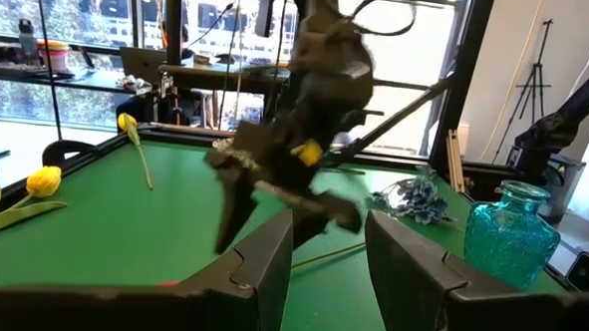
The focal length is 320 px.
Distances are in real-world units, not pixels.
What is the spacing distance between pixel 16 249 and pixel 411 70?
3623 mm

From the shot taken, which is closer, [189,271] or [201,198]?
[189,271]

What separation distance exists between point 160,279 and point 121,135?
1.605 feet

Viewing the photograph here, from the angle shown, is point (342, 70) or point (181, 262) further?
point (181, 262)

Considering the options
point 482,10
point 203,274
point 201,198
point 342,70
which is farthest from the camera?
point 482,10

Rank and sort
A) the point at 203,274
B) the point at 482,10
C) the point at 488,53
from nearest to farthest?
the point at 203,274 < the point at 482,10 < the point at 488,53

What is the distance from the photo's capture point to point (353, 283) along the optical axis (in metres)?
0.37

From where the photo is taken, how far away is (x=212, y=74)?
1084 millimetres

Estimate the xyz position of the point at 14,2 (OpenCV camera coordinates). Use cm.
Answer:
(-203.1, -118.2, 237.1)

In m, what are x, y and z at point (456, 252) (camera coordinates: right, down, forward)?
(0.238, 0.128, 0.465)

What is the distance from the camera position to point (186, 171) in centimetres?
62.3

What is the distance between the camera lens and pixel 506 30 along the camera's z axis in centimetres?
289.3

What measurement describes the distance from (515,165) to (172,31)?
3.653 feet

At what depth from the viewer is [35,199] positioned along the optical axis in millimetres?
463

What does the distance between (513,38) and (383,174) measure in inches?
120.66

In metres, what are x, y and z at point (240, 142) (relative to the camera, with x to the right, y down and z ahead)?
(-0.051, -0.022, 0.310)

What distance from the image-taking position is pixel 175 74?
1.08 m

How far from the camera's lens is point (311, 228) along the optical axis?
30.6 cm

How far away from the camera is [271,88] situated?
1118mm

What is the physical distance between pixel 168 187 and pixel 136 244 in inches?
6.50

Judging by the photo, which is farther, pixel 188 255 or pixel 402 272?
pixel 188 255

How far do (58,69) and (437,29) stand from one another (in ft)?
11.00

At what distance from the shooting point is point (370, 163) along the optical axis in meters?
0.79
